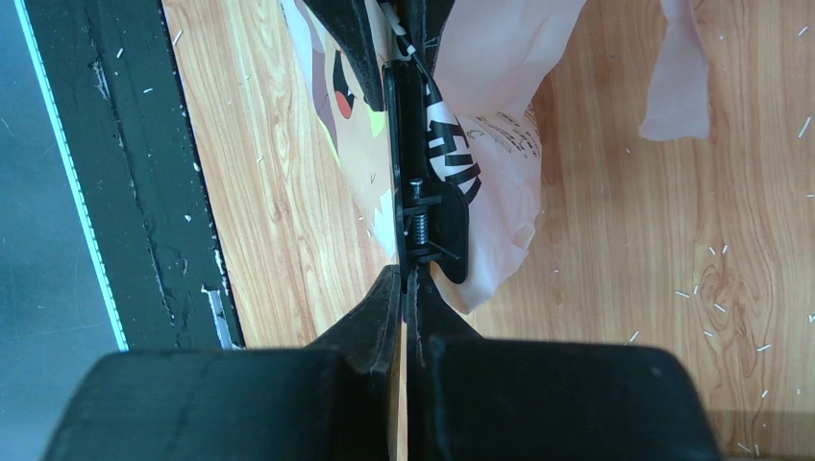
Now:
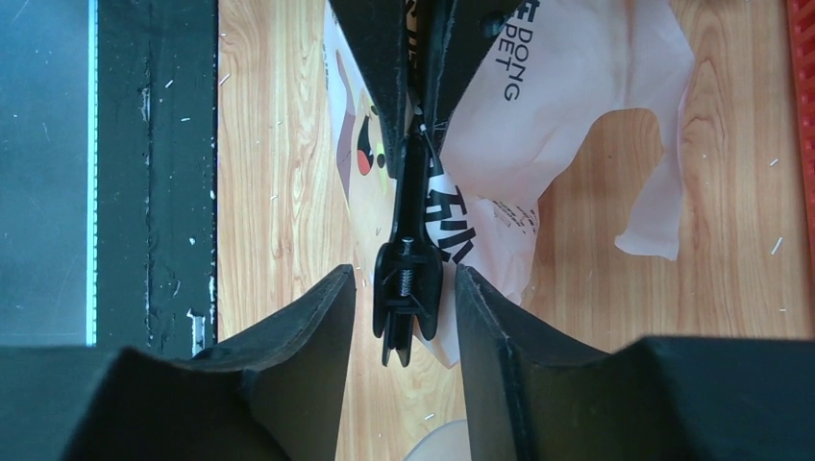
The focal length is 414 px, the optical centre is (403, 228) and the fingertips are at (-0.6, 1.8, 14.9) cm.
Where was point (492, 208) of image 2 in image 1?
[491, 139]
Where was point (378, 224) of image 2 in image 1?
[371, 170]
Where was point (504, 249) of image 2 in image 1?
[508, 179]
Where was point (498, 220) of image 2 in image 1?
[499, 147]
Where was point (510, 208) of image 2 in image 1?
[508, 132]
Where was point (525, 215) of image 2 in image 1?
[523, 138]
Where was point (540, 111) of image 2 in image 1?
[528, 7]
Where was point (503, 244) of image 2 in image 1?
[507, 174]
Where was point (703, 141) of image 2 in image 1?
[720, 20]
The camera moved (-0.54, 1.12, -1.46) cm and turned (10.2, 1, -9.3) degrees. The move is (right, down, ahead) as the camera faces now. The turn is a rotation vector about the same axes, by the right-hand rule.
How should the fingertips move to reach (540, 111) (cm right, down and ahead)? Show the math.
Match in image 1: (528, 7)
Lens distortion: small
With the camera's turn undone = (528, 7) rotated by (-10.2, -1, 9.3) degrees = (538, 115)
Shift in y = 115 - 111 = 4 px, too small to triangulate
Depth by eye ≈ 18.2 cm
Right of the camera = (x - centre x) × depth / focal length = (540 - 403) × 18.2 / 414 = 6.0 cm
Down from the camera = (y - centre y) × depth / focal length = (111 - 228) × 18.2 / 414 = -5.1 cm
Offset = (right, down, depth) - fingertips = (6.0, -5.1, 18.2) - (-0.6, 1.8, 14.9) = (6.6, -6.9, 3.3) cm
Between the fingers? no
